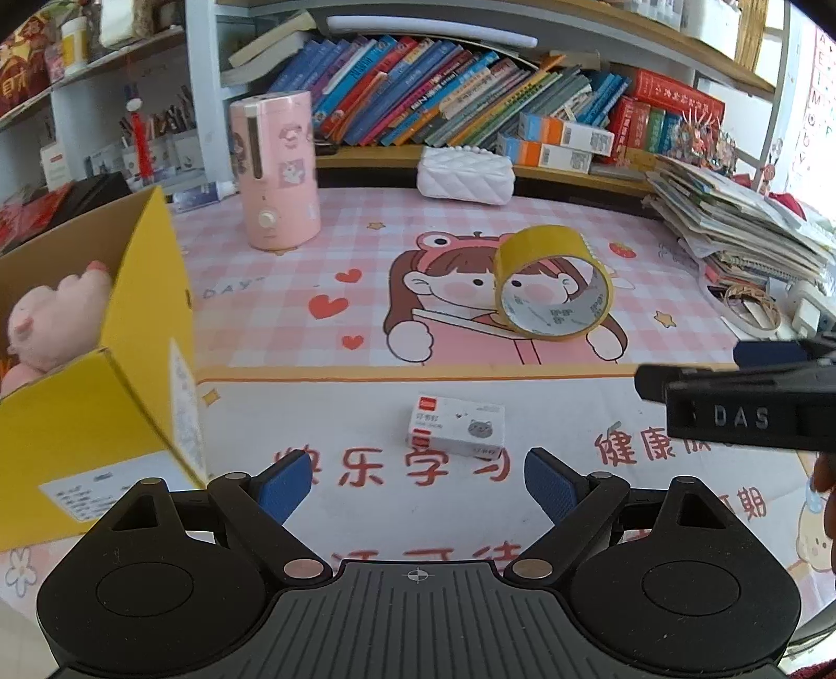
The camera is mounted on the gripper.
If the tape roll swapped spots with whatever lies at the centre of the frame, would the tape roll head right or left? Left.
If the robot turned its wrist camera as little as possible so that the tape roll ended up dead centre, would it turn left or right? Right.
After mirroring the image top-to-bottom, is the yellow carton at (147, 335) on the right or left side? Left.
